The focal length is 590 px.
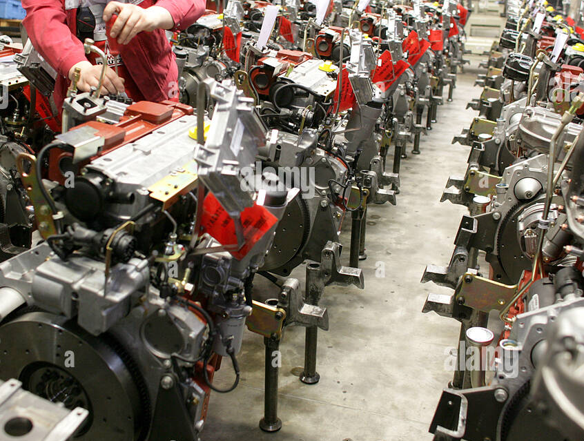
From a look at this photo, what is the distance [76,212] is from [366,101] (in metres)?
2.57

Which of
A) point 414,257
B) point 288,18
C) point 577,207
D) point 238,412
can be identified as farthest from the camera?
point 288,18

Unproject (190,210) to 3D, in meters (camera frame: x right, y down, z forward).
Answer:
(-0.36, -0.03, 2.09)

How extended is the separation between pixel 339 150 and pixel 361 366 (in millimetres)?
1341

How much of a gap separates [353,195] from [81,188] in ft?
7.12

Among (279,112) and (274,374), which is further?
(279,112)

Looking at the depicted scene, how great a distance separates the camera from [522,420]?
1850 mm

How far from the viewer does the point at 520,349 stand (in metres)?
1.89

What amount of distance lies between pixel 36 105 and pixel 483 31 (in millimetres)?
13189

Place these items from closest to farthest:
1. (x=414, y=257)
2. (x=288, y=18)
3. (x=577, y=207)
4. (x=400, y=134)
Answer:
(x=577, y=207) → (x=414, y=257) → (x=400, y=134) → (x=288, y=18)

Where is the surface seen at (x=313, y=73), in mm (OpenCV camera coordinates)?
(130, -910, 3673)

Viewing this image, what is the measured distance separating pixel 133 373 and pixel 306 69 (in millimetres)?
2450

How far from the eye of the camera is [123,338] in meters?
1.78

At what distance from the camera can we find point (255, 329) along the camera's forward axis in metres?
2.37

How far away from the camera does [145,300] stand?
1750mm

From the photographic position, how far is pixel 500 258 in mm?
3327

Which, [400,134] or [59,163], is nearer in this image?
[59,163]

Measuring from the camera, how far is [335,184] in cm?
344

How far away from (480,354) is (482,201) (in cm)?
193

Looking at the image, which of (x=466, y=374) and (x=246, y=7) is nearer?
(x=466, y=374)

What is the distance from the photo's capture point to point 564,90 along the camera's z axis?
379 centimetres

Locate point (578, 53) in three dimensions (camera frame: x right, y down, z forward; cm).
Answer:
(227, -133, 477)

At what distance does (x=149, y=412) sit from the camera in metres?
1.83
